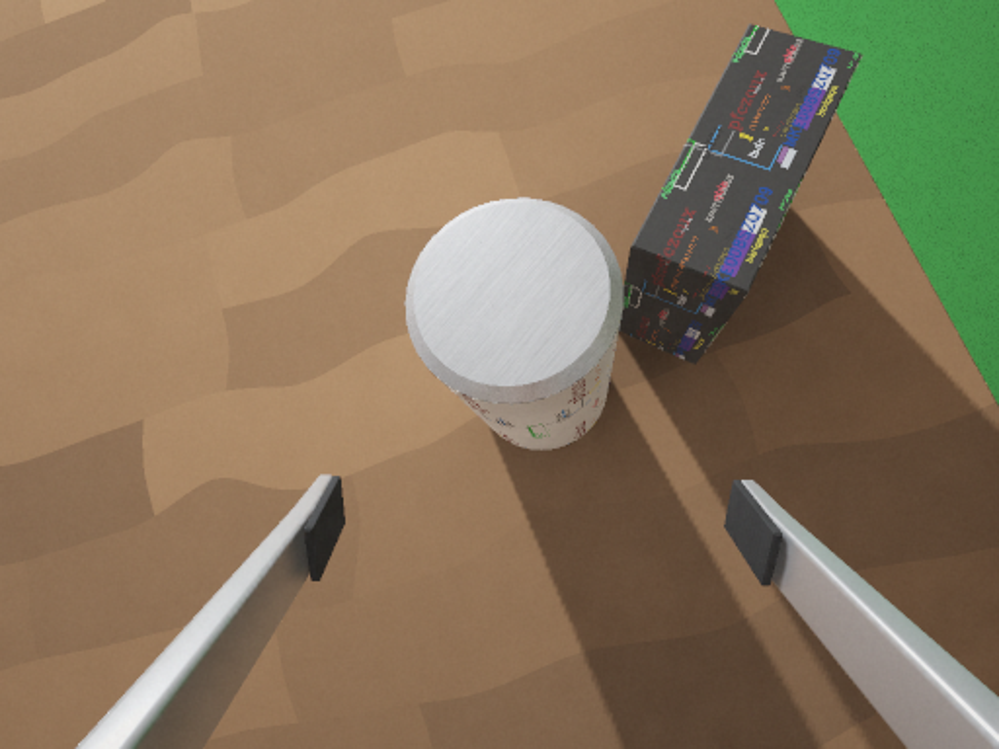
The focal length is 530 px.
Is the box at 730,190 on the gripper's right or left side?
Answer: Right, I think.
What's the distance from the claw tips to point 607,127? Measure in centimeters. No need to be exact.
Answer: approx 24 centimeters
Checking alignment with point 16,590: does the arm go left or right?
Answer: Left.
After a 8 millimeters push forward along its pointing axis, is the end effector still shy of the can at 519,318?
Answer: Yes
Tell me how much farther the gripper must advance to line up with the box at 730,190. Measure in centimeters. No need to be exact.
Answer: That'd be 7 centimeters.
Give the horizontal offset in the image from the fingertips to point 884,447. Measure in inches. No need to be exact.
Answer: Estimate: 6 inches to the right.
